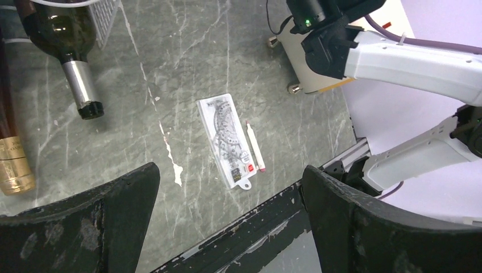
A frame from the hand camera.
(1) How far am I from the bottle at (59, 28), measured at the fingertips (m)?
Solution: 0.284 m
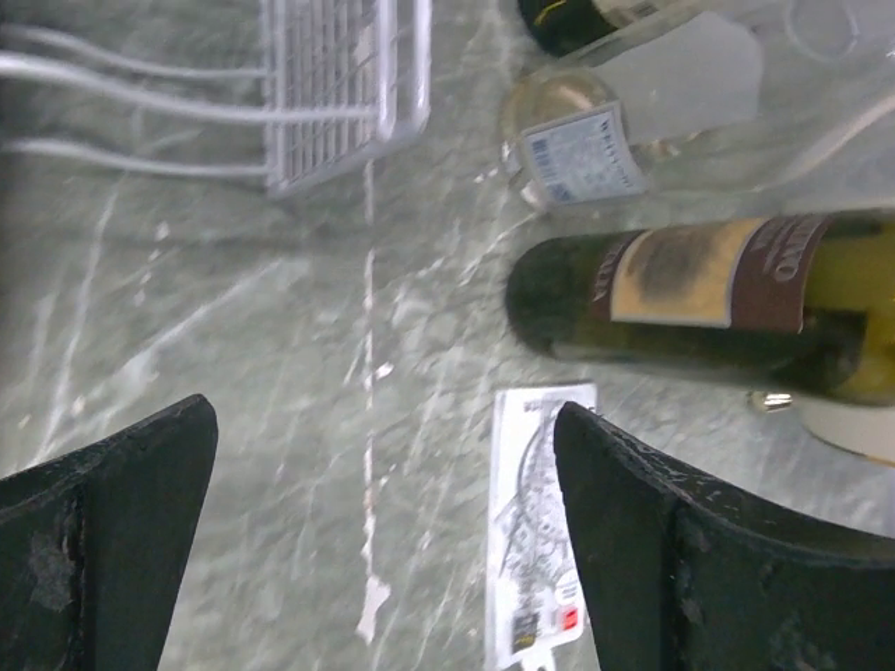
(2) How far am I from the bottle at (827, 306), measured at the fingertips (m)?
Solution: 0.161 m
